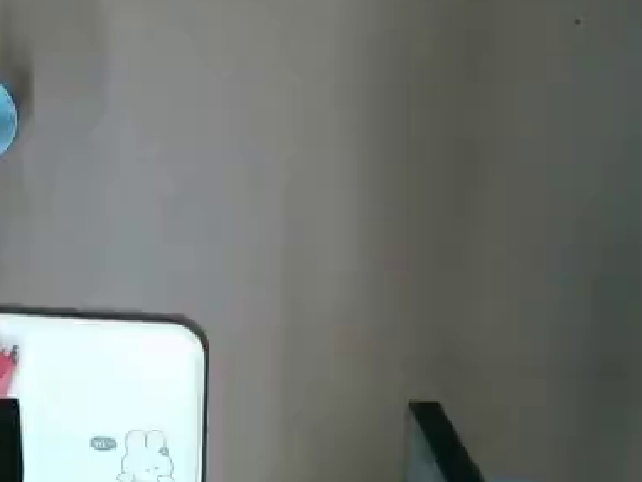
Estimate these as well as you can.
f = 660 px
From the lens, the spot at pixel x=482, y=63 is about 59.5 centimetres away.
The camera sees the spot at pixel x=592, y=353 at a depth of 67.1 centimetres.
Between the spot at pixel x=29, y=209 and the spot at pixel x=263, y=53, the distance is 26.9 centimetres.
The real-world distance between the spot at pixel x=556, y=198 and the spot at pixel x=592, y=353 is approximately 16.0 centimetres.
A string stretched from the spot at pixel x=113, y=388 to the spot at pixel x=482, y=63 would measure 47.3 centimetres.
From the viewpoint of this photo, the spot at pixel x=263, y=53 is 58.0 centimetres away.
